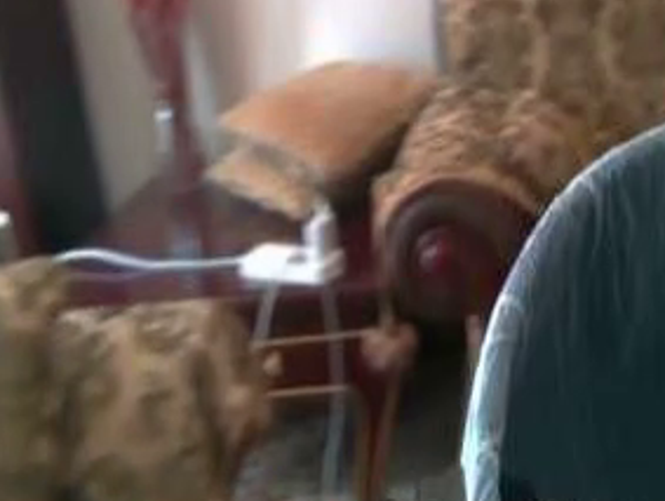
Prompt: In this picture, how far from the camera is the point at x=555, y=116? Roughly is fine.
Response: around 1.6 m

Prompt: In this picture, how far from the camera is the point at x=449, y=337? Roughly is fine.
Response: around 1.5 m

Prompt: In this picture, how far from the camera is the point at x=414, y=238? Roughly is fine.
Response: around 1.5 m

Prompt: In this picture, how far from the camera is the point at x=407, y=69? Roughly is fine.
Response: around 2.1 m

